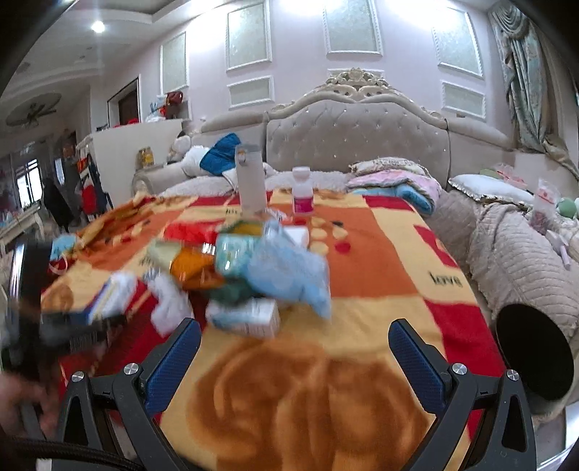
1. Identify whichever of pixel 385,92 and pixel 203,150 lies farther from the camera.
Pixel 203,150.
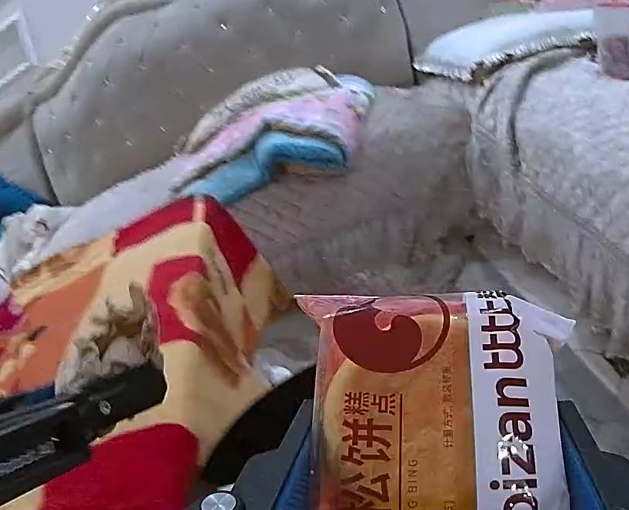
2. Identify whichever of pixel 93,112 and pixel 321,250 lies farther from the camera.
Pixel 93,112.
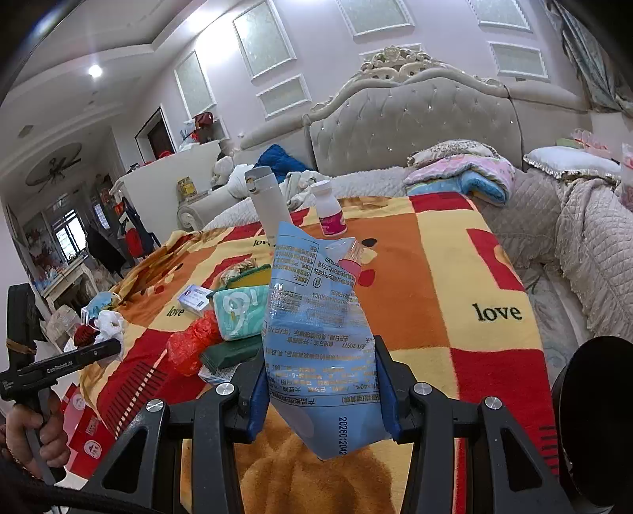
3. Identify whichever of pixel 421,232 and pixel 334,169 lies farther from the camera.
Pixel 334,169.
